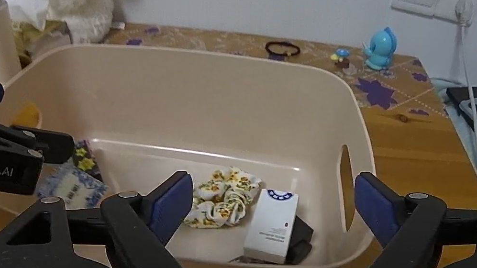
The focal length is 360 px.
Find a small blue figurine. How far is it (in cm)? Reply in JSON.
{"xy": [382, 46], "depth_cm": 55.6}
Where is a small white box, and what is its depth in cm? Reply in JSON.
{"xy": [271, 225], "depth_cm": 25.4}
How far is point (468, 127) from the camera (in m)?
0.556
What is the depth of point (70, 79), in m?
0.321
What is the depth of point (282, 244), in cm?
24.0
